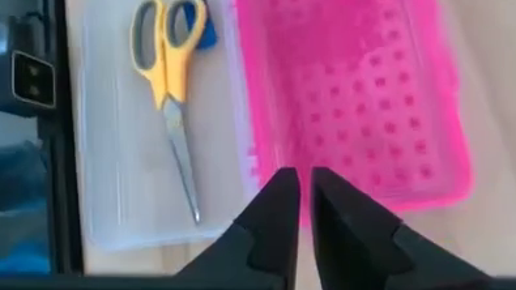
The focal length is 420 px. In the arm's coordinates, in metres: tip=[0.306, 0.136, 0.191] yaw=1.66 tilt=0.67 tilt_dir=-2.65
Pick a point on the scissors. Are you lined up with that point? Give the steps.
Scissors: at (170, 63)
Going straight down, the gripper lands at: (364, 208)
Offset right in the picture ≈ -0.146 m
Offset up in the picture ≈ 0.115 m
Picture right, in the arm's axes = (cos(yaw), sin(yaw)) = (cos(1.66), sin(1.66)) = (-0.089, 0.996)
Picture up, in the arm's axes = (-sin(yaw), cos(yaw)) = (-0.996, -0.089)
Move = offset right · picture right + offset up · picture up = -0.146 · (-0.089, 0.996) + 0.115 · (-0.996, -0.089) = (-0.102, -0.156) m
Goal = tip + move = (0.306, 0.136) + (-0.102, -0.156) = (0.204, -0.020) m
Distance to move = √((-0.102)² + (-0.156)²) = 0.186 m
Lined up (within 0.02 m)? 0.186 ≥ 0.02, so no
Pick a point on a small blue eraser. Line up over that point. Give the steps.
Small blue eraser: at (209, 32)
Going straight down, the gripper lands at: (364, 208)
Offset right in the picture ≈ -0.117 m
Offset up in the picture ≈ 0.143 m
Picture right, in the arm's axes = (cos(yaw), sin(yaw)) = (cos(1.66), sin(1.66)) = (-0.089, 0.996)
Picture up, in the arm's axes = (-sin(yaw), cos(yaw)) = (-0.996, -0.089)
Move = offset right · picture right + offset up · picture up = -0.117 · (-0.089, 0.996) + 0.143 · (-0.996, -0.089) = (-0.132, -0.129) m
Goal = tip + move = (0.306, 0.136) + (-0.132, -0.129) = (0.174, 0.007) m
Distance to move = √((-0.132)² + (-0.129)²) = 0.185 m
Lined up to begin with (within 0.02 m)? 0.185 ≥ 0.02, so no
